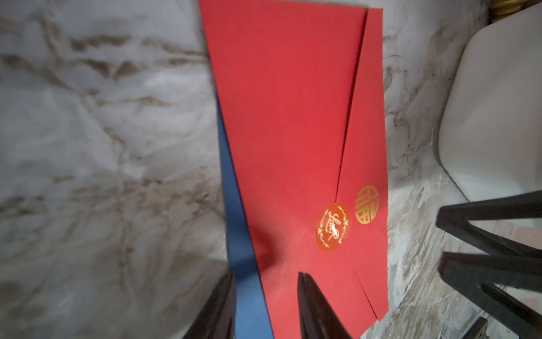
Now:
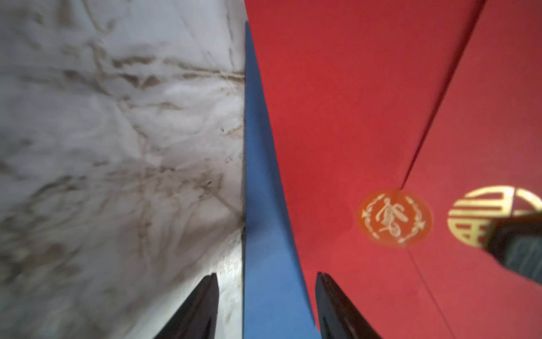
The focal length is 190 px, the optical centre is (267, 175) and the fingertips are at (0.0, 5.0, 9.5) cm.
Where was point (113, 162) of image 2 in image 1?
[80, 176]
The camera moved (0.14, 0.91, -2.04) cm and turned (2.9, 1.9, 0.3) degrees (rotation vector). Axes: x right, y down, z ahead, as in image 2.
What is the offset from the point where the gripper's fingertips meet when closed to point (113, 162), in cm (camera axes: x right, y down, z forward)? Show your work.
In image 1: (80, 176)
Lens distortion: small
With the camera's turn undone = (80, 176) rotated by (-2.9, -1.9, -0.3) degrees = (67, 187)
Shift in x = 67 - 113 = -46 px
Pixels from centre = 67 - 267 = -200 px
Depth = (focal length * move right - pixels from centre * move ahead) / shift = (190 * 0.14 - (-200) * (-2.04)) / (-46) = (26.6 - 408) / (-46) = -381.4 / (-46) = 8.3 cm
Right of the camera = (x - centre x) * depth / focal length = (113 - 267) * 8.3 / 190 = -6.7 cm
Down from the camera = (y - centre y) * depth / focal length = (162 - 175) * 8.3 / 190 = -0.6 cm
Offset = (right, down, depth) - fingertips = (-6.7, -0.6, 8.3) - (0.0, 5.0, 9.5) = (-6.7, -5.6, -1.2) cm
Between the fingers? no
